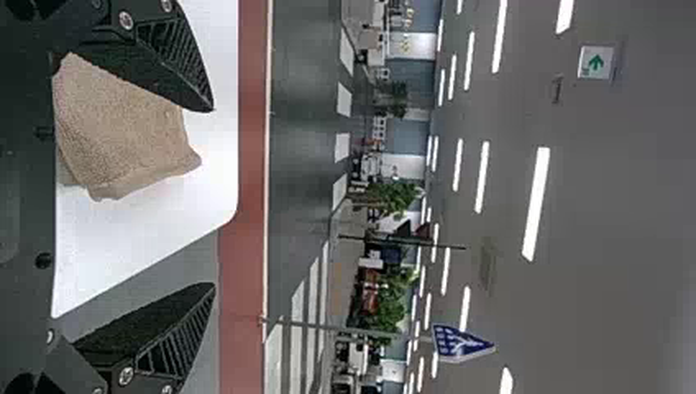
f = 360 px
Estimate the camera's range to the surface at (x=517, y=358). 164 inches.
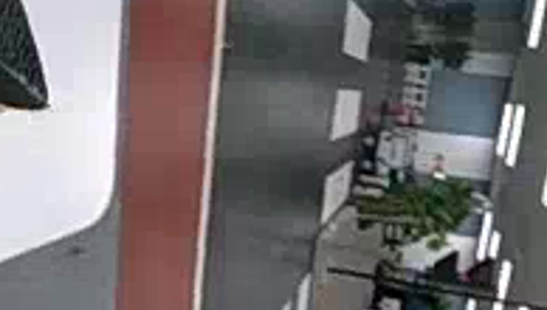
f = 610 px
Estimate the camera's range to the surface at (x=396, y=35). 465 inches.
